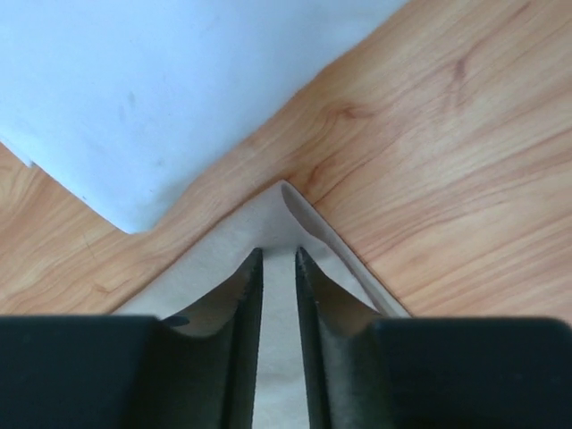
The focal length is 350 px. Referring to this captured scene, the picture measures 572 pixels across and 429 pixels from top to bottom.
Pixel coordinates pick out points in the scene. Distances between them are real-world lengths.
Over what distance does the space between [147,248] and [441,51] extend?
15.2cm

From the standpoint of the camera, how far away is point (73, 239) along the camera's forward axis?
178 mm

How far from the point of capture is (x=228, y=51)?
0.107 meters

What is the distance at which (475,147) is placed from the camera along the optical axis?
128 mm

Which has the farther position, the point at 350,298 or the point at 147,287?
the point at 147,287

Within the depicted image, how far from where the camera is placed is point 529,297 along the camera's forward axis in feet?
0.499

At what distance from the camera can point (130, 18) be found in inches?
4.33

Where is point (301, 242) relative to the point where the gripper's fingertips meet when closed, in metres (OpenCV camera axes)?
(0.010, -0.007, 0.008)

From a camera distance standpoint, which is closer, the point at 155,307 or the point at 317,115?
the point at 317,115

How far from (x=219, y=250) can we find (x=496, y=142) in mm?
124

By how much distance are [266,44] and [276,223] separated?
2.99 inches

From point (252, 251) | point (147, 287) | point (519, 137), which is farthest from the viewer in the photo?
point (147, 287)

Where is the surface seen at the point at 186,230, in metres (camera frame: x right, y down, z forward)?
(-0.045, 0.008, 0.164)

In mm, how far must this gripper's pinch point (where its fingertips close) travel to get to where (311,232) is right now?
19

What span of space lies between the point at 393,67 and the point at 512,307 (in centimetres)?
12.0

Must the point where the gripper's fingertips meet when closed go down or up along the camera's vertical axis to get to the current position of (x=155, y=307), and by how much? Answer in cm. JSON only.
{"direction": "down", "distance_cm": 3.2}

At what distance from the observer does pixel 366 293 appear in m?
0.164

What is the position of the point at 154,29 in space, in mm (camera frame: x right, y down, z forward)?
(-41, -59, 110)

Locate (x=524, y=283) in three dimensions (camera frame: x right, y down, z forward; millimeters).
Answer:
(106, 31, 150)

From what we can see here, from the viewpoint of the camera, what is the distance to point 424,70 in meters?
0.119

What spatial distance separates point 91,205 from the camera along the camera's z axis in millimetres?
142

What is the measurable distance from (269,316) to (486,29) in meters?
0.152

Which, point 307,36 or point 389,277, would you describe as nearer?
point 307,36

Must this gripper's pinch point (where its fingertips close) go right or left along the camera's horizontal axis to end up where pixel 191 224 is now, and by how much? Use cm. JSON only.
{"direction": "left", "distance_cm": 4.1}

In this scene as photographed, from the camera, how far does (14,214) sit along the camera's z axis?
0.579 ft

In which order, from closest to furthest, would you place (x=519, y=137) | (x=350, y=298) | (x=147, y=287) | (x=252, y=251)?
(x=350, y=298) < (x=519, y=137) < (x=252, y=251) < (x=147, y=287)

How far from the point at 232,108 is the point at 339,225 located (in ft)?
0.225
